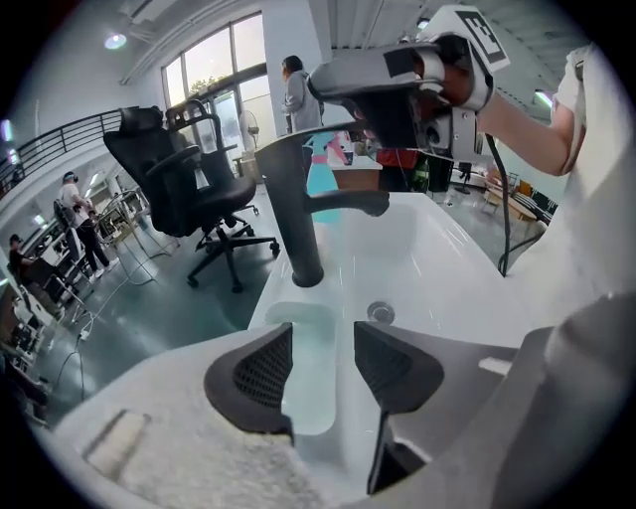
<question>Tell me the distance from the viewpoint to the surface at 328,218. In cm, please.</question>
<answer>Roughly 34.3 centimetres.</answer>
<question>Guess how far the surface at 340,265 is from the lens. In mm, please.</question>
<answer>Roughly 247 millimetres.</answer>
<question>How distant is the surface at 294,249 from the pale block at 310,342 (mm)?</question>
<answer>Roughly 109 millimetres.</answer>
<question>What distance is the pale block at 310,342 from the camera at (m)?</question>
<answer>Roughly 0.156 metres.</answer>
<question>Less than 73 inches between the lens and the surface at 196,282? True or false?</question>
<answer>True.</answer>
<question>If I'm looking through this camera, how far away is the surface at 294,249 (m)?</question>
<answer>Roughly 0.170 metres.</answer>
